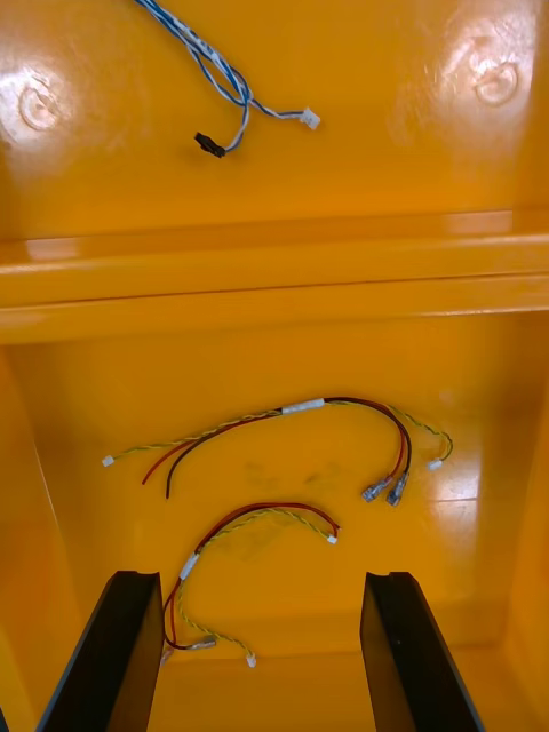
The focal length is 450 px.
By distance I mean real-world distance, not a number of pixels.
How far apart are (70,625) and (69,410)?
0.16m

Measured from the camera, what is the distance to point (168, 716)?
29.9cm

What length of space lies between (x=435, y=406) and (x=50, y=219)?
0.23 metres

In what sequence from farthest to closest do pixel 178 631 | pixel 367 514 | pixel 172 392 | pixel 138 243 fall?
1. pixel 178 631
2. pixel 367 514
3. pixel 172 392
4. pixel 138 243

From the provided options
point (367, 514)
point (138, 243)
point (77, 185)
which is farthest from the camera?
point (367, 514)

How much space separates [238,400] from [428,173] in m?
0.15

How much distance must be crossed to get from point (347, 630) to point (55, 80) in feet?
1.22

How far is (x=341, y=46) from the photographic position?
195 millimetres

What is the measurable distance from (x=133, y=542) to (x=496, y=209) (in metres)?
0.28

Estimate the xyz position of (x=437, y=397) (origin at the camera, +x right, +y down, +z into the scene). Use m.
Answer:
(0.099, 0.018, 0.257)

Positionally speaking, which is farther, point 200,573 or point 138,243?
point 200,573

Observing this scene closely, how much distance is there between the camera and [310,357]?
246 mm

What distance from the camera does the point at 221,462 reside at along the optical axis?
0.880 feet

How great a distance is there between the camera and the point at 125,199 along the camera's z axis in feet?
0.71

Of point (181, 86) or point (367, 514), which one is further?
point (367, 514)

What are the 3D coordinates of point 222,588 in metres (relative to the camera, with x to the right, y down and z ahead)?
(-0.029, 0.150, 0.303)

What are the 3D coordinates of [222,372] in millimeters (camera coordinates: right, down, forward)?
(-23, 4, 247)

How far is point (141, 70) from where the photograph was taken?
19.6cm

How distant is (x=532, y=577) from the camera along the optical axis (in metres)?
0.29

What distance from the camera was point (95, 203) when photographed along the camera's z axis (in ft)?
0.71

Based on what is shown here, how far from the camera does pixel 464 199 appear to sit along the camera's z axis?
0.723 ft

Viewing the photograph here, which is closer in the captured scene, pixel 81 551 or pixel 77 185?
pixel 77 185

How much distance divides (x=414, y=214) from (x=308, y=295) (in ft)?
0.30
